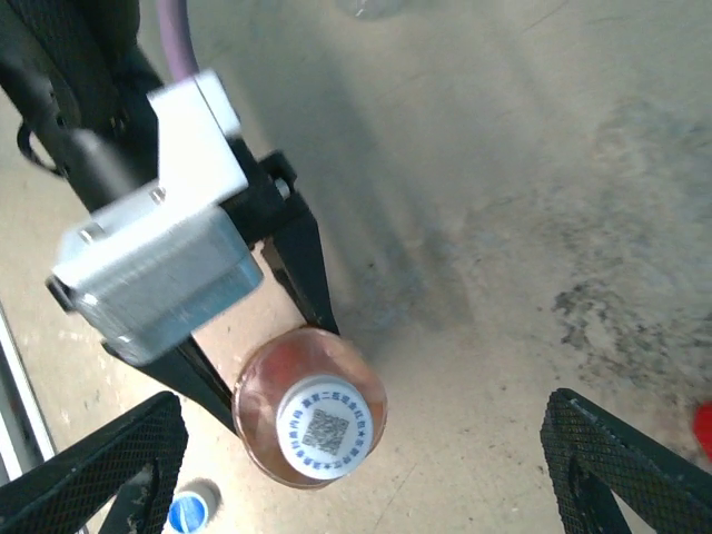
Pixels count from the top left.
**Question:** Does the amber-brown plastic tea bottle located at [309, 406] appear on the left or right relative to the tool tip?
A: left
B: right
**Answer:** A

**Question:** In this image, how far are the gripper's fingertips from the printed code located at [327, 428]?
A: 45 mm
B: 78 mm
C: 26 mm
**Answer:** A

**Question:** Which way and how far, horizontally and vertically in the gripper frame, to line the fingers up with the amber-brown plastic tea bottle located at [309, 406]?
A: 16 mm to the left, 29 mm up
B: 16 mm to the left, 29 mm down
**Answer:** B

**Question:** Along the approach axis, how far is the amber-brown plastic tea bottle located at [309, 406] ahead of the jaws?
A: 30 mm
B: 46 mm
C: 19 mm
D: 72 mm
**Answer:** A

